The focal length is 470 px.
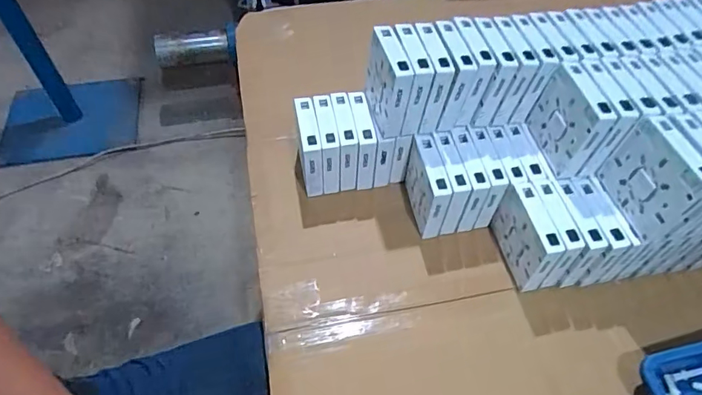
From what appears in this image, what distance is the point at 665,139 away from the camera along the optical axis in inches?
16.72

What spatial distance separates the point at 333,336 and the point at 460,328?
0.435ft

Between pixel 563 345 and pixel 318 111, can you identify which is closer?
pixel 563 345

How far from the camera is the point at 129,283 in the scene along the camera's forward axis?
4.324ft

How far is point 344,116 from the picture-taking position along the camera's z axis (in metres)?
0.551

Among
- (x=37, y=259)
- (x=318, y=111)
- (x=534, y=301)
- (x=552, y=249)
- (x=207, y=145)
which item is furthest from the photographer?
(x=207, y=145)

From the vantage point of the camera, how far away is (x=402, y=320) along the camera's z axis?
497mm

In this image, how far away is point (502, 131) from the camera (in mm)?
547

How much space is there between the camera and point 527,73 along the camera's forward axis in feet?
1.606

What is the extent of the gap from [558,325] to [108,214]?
137.6 centimetres

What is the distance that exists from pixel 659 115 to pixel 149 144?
149.9cm

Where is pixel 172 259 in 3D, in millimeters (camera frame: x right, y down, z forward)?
(-520, 180, 1371)

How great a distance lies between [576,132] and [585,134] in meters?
0.012

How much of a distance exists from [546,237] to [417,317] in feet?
0.507

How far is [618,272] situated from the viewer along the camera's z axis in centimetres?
50.9

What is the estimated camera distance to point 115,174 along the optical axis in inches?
60.15

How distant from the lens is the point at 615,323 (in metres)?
0.496

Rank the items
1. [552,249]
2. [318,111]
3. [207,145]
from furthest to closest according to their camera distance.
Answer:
[207,145]
[318,111]
[552,249]

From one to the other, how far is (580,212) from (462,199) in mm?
117

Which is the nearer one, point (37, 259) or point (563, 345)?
point (563, 345)

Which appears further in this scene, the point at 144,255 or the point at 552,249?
the point at 144,255

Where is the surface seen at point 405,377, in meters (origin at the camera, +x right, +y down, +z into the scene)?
(0.054, 0.178, 0.467)

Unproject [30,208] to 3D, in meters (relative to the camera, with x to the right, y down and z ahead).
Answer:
(-1.009, 0.035, 1.485)
